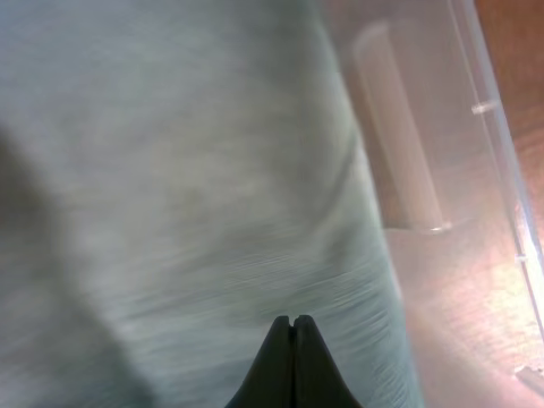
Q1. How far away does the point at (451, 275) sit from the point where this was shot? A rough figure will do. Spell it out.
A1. two hundred fifty-four millimetres

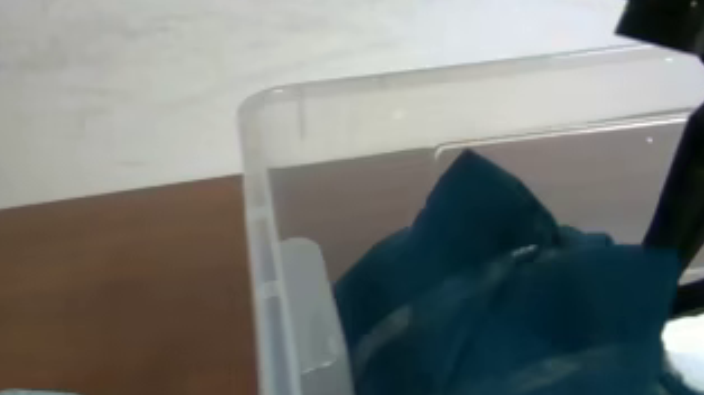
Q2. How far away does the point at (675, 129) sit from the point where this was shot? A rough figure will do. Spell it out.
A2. three hundred ninety-nine millimetres

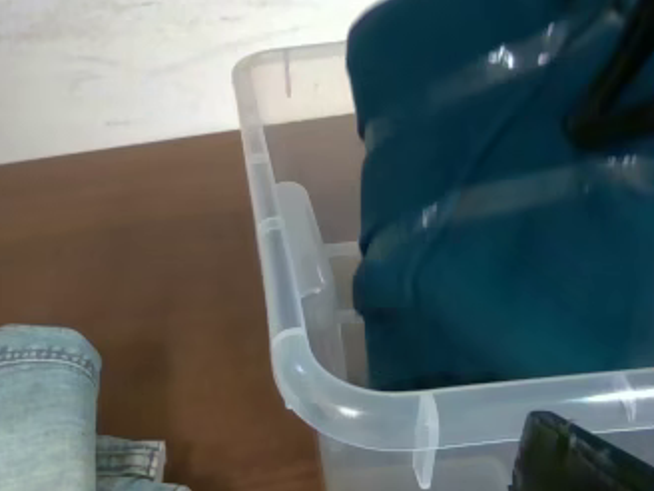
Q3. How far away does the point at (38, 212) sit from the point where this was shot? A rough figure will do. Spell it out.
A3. four hundred ninety-seven millimetres

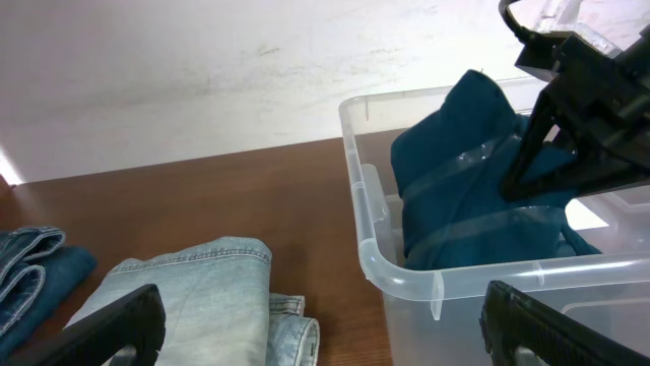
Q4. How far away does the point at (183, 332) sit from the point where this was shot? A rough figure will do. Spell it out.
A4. two hundred fifty-six millimetres

